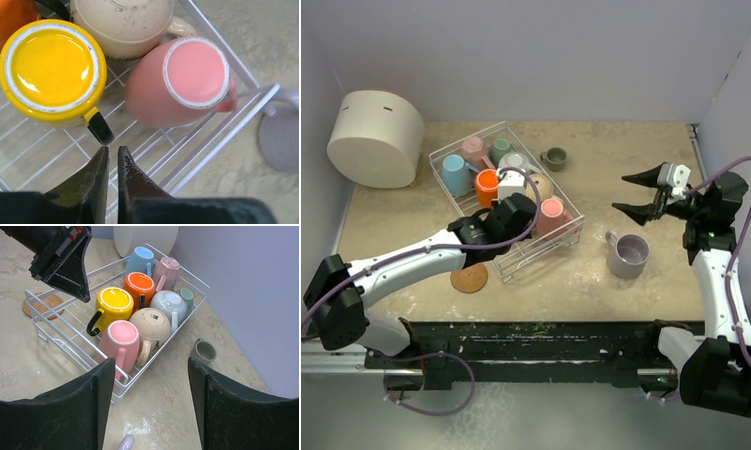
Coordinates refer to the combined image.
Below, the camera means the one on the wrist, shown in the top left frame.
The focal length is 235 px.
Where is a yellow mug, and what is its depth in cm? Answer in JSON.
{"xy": [53, 71], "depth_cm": 17.9}
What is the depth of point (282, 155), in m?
0.314
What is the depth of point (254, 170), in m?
0.346
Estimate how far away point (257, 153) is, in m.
0.349
